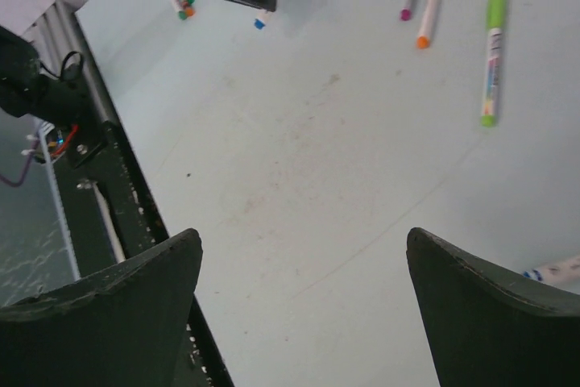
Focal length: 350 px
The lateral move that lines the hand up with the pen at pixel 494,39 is 18.1 cm right.
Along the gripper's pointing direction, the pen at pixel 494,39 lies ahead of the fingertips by 23.9 cm.
